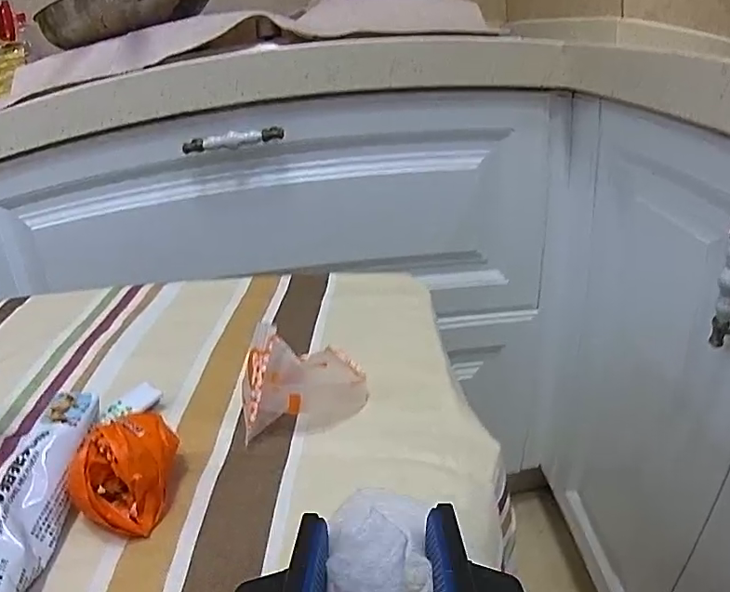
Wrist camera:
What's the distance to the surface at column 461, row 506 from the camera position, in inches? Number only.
8.6

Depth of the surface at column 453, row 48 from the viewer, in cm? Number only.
61.6

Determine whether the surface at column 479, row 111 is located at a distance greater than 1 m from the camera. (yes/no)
No

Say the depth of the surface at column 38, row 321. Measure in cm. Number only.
41.8

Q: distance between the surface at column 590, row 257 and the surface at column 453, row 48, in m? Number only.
0.307

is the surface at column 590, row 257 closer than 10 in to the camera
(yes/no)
No

